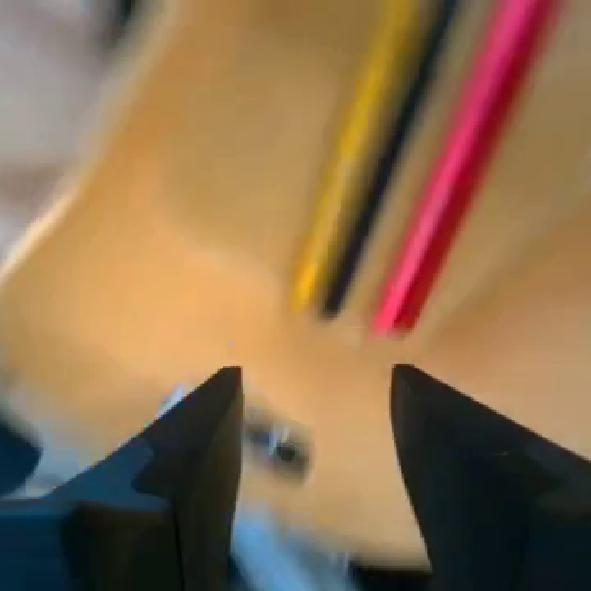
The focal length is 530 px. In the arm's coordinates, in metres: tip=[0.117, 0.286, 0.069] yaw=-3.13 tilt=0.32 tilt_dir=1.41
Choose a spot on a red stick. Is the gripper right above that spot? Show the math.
Red stick: at (516, 30)
Going straight down, the gripper lands at: (320, 196)
Offset right in the picture: about 0.049 m
Offset up in the picture: about 0.049 m
Picture right, in the arm's axes = (cos(yaw), sin(yaw)) = (cos(-3.13), sin(-3.13)) = (-1.000, -0.012)
Picture up, in the arm's axes = (-sin(yaw), cos(yaw)) = (0.012, -1.000)
Move = offset right * picture right + offset up * picture up = 0.049 * (-1.000, -0.012) + 0.049 * (0.012, -1.000) = (-0.048, -0.050) m
Target = tip + move = (0.117, 0.286) + (-0.048, -0.050) = (0.069, 0.236) m
Length of the move = sqrt((-0.048)^2 + (-0.050)^2) = 0.069 m
Lined up (within 0.02 m)? 0.069 >= 0.02, so no
